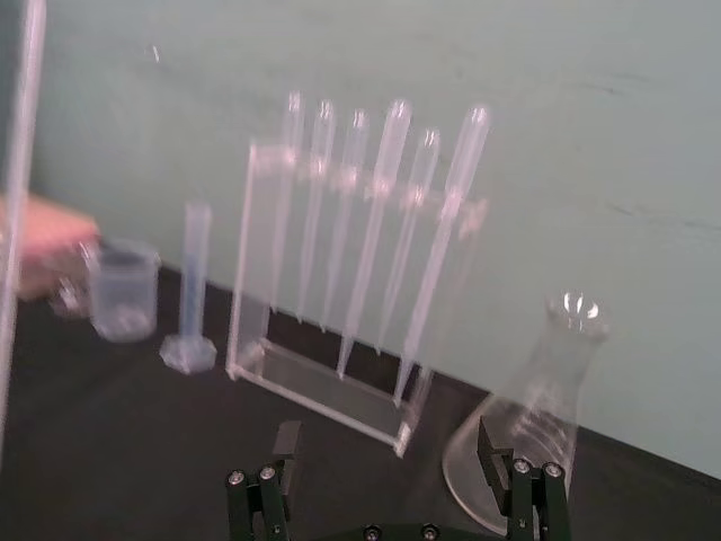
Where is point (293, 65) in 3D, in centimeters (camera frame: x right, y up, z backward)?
(-10.5, 31.0, -64.6)

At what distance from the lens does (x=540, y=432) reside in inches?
10.65

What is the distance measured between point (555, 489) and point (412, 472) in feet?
0.627

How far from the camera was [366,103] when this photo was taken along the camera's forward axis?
0.627 meters

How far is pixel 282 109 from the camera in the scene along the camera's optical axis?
2.217 ft

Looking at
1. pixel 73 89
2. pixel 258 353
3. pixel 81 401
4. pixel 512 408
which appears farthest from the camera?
pixel 73 89

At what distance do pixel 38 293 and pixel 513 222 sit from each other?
0.551 m

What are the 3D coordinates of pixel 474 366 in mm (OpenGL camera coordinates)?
(173, -140, -698)

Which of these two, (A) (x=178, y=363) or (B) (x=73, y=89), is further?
(B) (x=73, y=89)

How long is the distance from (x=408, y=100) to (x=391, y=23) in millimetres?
100

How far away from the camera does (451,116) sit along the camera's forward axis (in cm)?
59.0

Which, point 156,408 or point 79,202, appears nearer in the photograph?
point 156,408

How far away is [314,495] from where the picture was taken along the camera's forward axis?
11.22 inches

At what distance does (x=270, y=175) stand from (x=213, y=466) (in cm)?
19.7

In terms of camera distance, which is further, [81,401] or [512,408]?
[81,401]

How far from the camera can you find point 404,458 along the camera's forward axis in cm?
32.7

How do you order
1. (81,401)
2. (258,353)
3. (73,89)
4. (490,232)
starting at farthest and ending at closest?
1. (73,89)
2. (490,232)
3. (258,353)
4. (81,401)

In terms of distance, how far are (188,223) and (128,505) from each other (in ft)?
0.605

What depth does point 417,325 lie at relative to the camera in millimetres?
306

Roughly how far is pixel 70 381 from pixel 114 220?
0.661 meters

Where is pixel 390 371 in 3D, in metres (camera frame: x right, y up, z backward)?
(0.023, -0.086, -0.407)

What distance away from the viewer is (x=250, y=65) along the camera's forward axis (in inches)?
26.38

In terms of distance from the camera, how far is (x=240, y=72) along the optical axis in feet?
2.230
